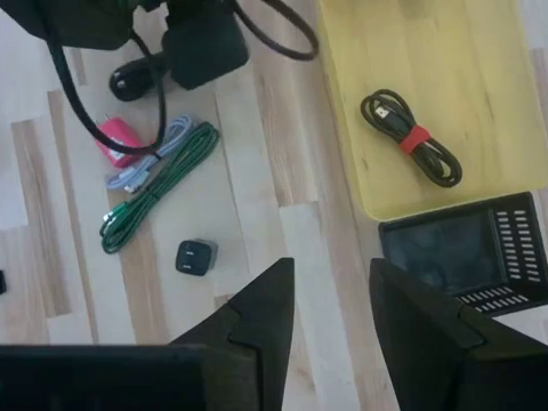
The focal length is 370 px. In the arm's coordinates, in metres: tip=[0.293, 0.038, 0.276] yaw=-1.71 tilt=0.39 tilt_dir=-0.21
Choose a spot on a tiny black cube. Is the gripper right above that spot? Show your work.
Tiny black cube: pixel (196, 251)
Where the gripper would land: (300, 234)
Gap right in the picture: about -0.101 m
Gap up in the picture: about -0.014 m
Picture right, in the arm's axes = (cos(yaw), sin(yaw)) = (cos(-1.71), sin(-1.71)) = (-0.139, -0.990)
Picture up, in the arm's axes = (-sin(yaw), cos(yaw)) = (0.990, -0.139)
Move = gap right * picture right + gap up * picture up = -0.101 * (-0.139, -0.990) + (-0.014) * (0.990, -0.139) = (0.000, 0.102) m
Goal = tip + move = (0.293, 0.038) + (0.000, 0.102) = (0.293, 0.140) m
Distance to move = sqrt(0.000^2 + 0.102^2) = 0.102 m
Lined up (within 0.02 m)? 0.102 >= 0.02, so no
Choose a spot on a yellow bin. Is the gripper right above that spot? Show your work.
Yellow bin: pixel (437, 50)
Where the gripper would land: (300, 234)
Gap right in the picture: about 0.154 m
Gap up in the picture: about 0.205 m
Picture right, in the arm's axes = (cos(yaw), sin(yaw)) = (cos(-1.71), sin(-1.71)) = (-0.139, -0.990)
Picture up, in the arm's axes = (-sin(yaw), cos(yaw)) = (0.990, -0.139)
Move = gap right * picture right + gap up * picture up = 0.154 * (-0.139, -0.990) + 0.205 * (0.990, -0.139) = (0.182, -0.181) m
Goal = tip + move = (0.293, 0.038) + (0.182, -0.181) = (0.475, -0.143) m
Distance to move = sqrt(0.182^2 + (-0.181)^2) = 0.257 m
Lined up (within 0.02 m)? 0.257 >= 0.02, so no
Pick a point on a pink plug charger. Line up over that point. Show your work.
Pink plug charger: pixel (118, 130)
Where the gripper would land: (300, 234)
Gap right in the picture: about -0.182 m
Gap up in the picture: about 0.104 m
Picture right, in the arm's axes = (cos(yaw), sin(yaw)) = (cos(-1.71), sin(-1.71)) = (-0.139, -0.990)
Picture up, in the arm's axes = (-sin(yaw), cos(yaw)) = (0.990, -0.139)
Move = gap right * picture right + gap up * picture up = -0.182 * (-0.139, -0.990) + 0.104 * (0.990, -0.139) = (0.128, 0.166) m
Goal = tip + move = (0.293, 0.038) + (0.128, 0.166) = (0.421, 0.204) m
Distance to move = sqrt(0.128^2 + 0.166^2) = 0.210 m
Lined up to begin with (within 0.02 m)? 0.210 >= 0.02, so no
